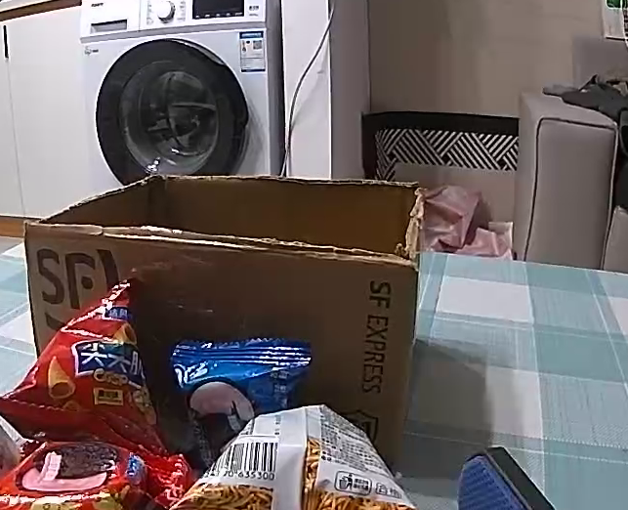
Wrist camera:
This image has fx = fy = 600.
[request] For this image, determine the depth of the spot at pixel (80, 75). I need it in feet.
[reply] 6.7
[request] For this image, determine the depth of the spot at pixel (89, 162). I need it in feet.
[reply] 7.1
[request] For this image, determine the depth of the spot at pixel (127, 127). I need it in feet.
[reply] 6.6
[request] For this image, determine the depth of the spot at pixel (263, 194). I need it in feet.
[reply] 1.5
